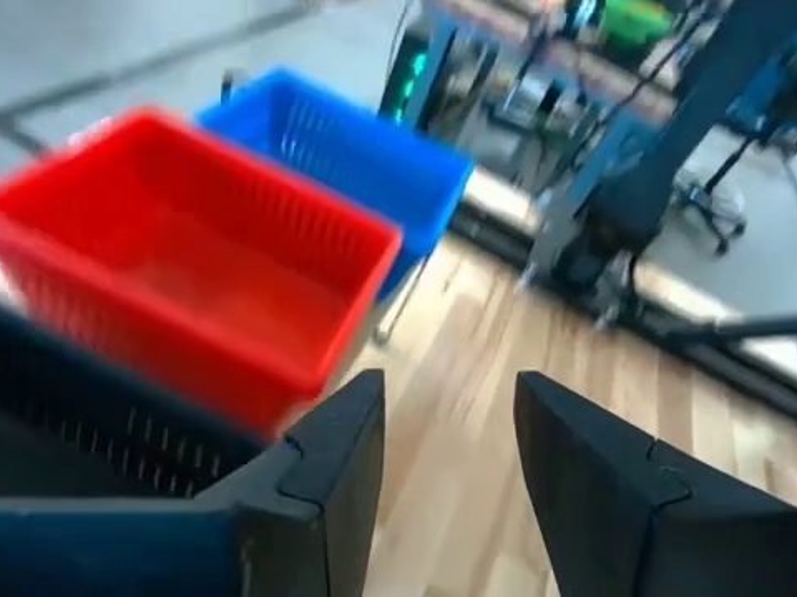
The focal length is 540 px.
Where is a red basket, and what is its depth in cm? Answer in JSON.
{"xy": [198, 264], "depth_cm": 29.8}
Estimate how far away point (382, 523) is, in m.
0.401
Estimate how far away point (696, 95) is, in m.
0.527
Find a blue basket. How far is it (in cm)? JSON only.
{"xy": [283, 116], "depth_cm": 38.6}
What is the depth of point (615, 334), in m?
0.663
